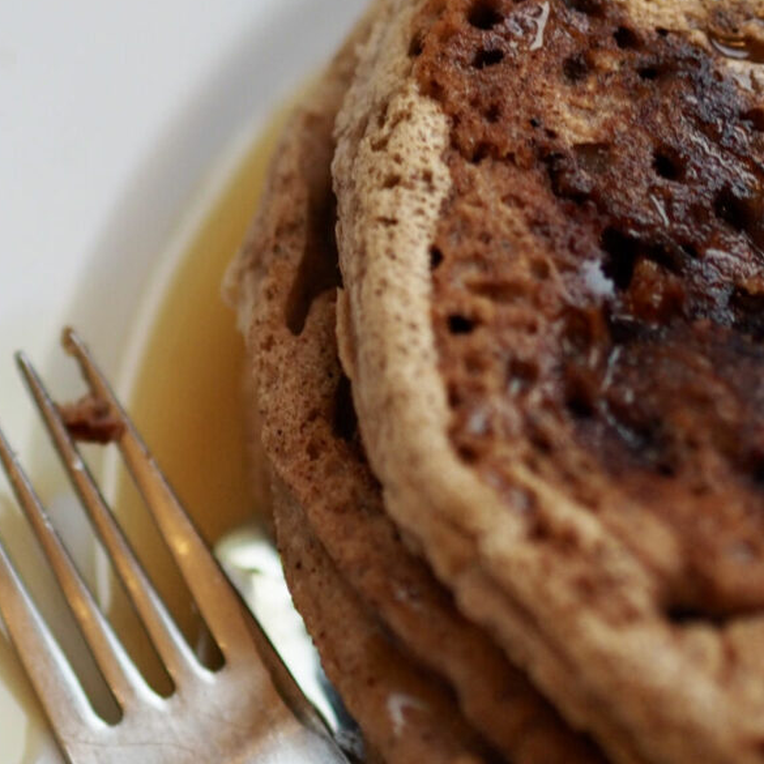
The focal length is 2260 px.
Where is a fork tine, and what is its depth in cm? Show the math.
Position in the image: (173, 517)
Edges: (68, 331), (244, 653)
Size in the image = √((244 − 68)² + (653 − 331)²) = 367 px
Real size ≈ 4.3 cm
Depth = focal length × real size ÷ size in the image = 2260 × 4.3 ÷ 367 = 26.5 cm
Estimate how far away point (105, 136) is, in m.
0.305
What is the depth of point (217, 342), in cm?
29.9
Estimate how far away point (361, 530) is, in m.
0.237
